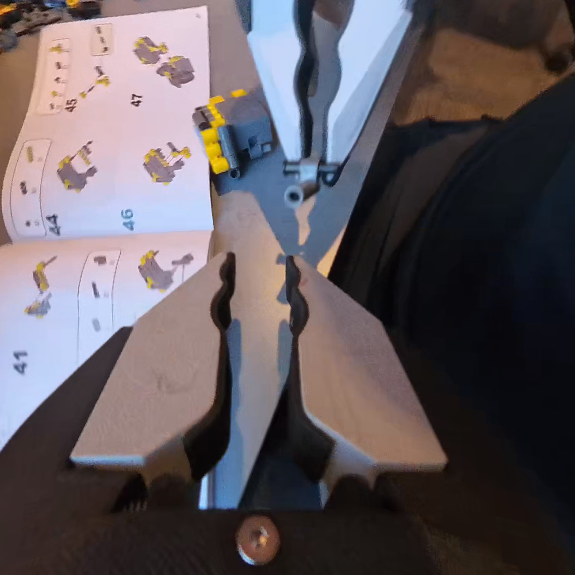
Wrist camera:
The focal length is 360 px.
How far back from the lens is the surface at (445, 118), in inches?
~41.2 inches
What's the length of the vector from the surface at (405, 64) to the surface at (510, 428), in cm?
~23.0 centimetres
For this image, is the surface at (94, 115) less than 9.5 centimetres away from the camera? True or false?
False
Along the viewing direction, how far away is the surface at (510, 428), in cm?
~18.0 centimetres
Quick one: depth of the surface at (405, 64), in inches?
~9.8 inches
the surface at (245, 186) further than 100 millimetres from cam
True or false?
True
